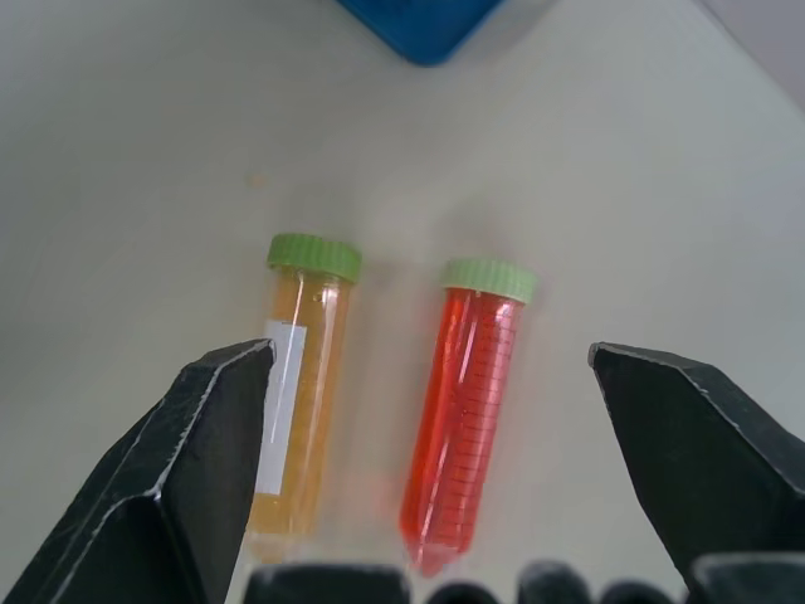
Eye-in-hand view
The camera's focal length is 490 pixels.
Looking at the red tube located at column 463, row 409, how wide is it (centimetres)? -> It measures about 2.9 cm.
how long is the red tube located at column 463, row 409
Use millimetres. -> It comes to about 119 mm.
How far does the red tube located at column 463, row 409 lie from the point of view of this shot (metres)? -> It's 0.181 m away.
